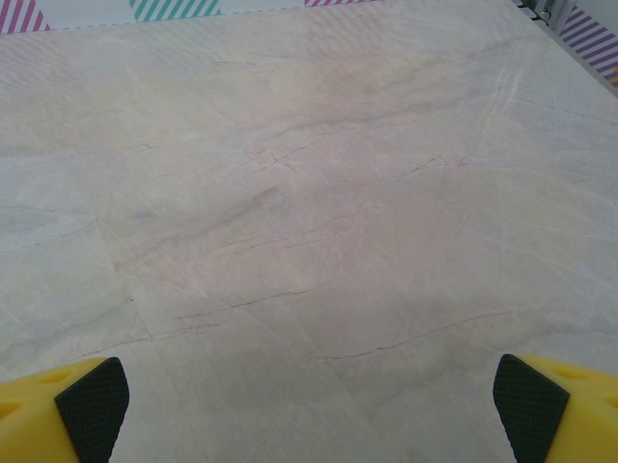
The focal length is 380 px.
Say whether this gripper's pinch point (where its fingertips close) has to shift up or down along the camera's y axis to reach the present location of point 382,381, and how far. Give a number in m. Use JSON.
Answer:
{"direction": "down", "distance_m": 0.024}

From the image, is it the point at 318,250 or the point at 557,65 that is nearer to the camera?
the point at 318,250

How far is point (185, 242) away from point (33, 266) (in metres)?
0.078

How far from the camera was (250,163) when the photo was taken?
23.4 centimetres

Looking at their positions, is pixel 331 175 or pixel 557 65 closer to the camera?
pixel 331 175

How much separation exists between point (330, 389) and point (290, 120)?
17.9cm

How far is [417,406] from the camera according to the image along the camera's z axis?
0.144 metres

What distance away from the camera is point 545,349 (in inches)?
6.13

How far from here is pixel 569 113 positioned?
253 millimetres

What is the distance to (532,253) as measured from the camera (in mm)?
185

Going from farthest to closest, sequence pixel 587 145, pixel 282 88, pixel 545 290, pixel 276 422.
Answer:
1. pixel 282 88
2. pixel 587 145
3. pixel 545 290
4. pixel 276 422

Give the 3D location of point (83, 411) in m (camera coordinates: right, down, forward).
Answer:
(-0.045, 0.037, 0.077)

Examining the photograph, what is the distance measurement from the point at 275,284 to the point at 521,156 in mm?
169

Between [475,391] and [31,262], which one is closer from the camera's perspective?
[475,391]

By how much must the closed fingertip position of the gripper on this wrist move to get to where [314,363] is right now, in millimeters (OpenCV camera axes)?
(3, 19, 64)

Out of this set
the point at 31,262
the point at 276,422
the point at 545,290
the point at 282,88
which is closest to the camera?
the point at 276,422

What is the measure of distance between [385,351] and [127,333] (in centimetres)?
11.3

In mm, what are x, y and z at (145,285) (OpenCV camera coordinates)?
(-77, 25, 183)

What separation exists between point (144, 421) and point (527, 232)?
196 mm

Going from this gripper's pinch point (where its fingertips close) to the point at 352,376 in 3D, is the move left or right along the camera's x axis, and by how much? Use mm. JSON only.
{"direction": "right", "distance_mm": 18}

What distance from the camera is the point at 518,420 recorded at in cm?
8.4

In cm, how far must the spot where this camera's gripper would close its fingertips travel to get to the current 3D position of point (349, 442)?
6.3

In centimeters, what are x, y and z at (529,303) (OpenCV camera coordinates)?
(10.1, 3.2, 16.9)

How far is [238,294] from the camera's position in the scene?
0.178 m

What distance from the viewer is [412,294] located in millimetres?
174

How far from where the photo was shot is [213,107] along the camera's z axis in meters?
0.272

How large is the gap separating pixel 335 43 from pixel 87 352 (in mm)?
295
